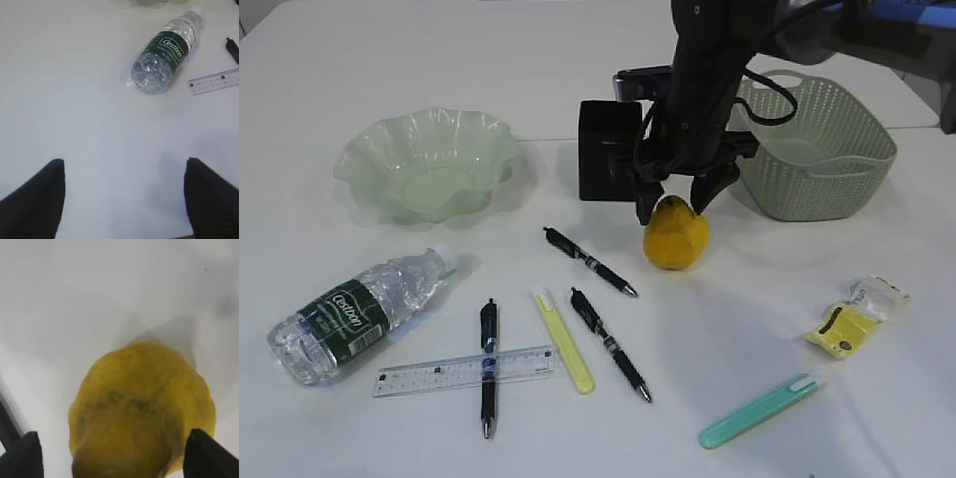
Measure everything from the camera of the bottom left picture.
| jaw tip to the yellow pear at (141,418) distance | 1.5 cm |
